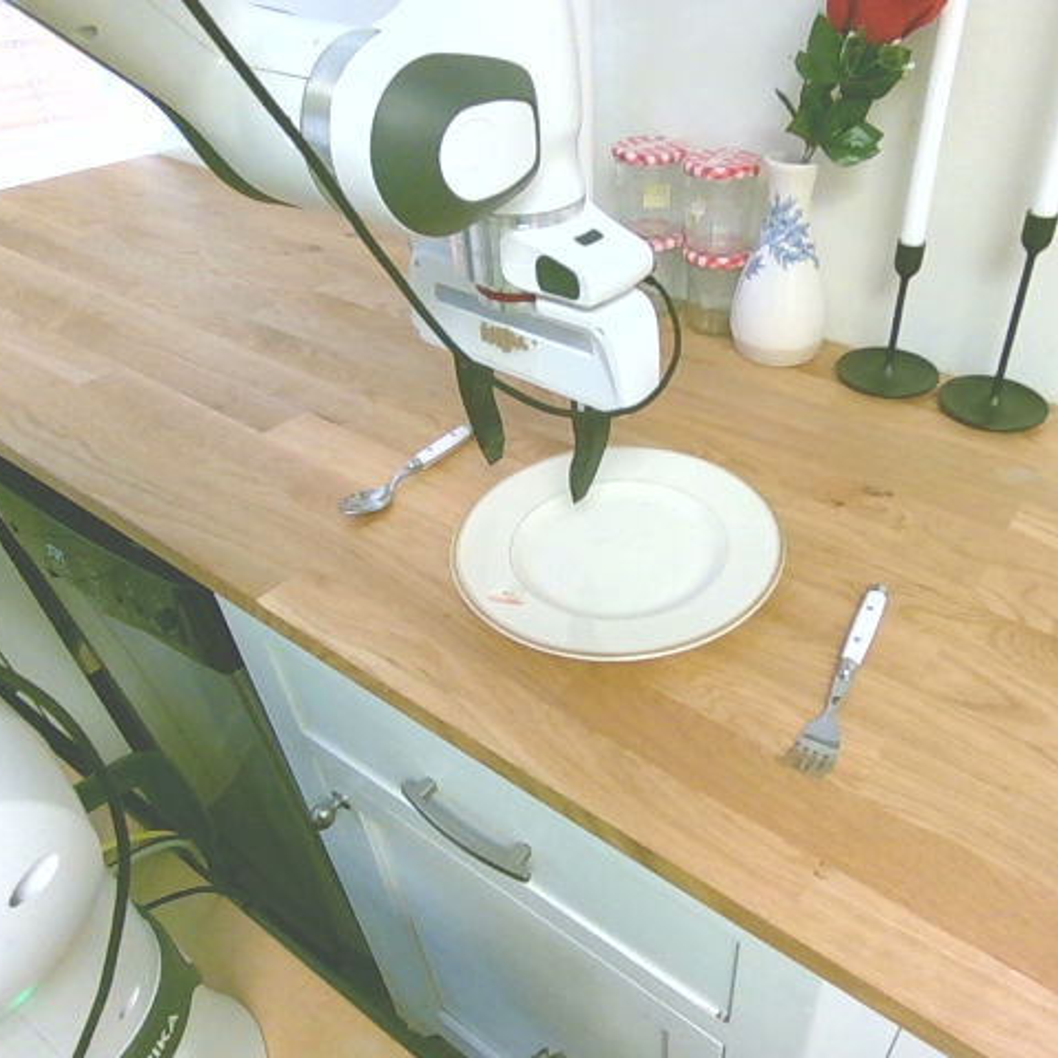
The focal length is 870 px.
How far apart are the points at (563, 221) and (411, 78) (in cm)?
13.9
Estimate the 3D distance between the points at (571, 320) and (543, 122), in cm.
11.8
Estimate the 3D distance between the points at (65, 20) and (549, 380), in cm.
30.3
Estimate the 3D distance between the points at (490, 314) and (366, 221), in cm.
14.5
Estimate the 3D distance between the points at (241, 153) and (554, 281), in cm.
17.4
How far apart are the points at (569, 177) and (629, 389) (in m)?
0.129
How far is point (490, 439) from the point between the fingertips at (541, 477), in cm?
4.8
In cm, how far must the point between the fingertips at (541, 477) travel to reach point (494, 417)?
5.7
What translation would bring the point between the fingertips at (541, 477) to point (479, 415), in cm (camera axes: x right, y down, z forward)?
-4.5, -4.6, -1.3
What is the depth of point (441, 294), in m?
0.605
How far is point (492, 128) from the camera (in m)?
0.426
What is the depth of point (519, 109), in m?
0.435
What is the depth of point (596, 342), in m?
0.539
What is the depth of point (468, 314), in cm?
59.6
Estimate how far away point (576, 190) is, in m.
0.522
